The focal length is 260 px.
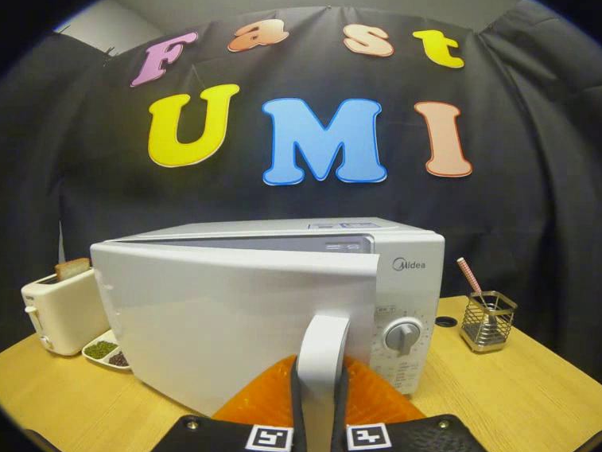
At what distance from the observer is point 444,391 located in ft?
0.797

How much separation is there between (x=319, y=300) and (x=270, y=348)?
0.047 m

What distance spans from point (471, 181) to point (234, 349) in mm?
772

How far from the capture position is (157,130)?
716 millimetres

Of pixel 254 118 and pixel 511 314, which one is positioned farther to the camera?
pixel 254 118

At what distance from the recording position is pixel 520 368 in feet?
0.779

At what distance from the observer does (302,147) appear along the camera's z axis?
686 mm

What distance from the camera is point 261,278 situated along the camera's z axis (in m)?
0.130

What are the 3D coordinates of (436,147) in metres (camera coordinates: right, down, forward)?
(0.382, -0.273, 0.655)

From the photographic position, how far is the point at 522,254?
1.901 feet

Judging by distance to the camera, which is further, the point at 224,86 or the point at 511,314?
the point at 224,86

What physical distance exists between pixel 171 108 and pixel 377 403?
0.960 m

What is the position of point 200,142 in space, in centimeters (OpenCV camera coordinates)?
(-30.3, -29.2, 70.9)

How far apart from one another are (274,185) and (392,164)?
32.5cm

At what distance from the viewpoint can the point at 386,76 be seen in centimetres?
67.2

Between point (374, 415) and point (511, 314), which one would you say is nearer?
point (374, 415)

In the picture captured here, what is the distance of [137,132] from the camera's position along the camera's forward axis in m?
0.718
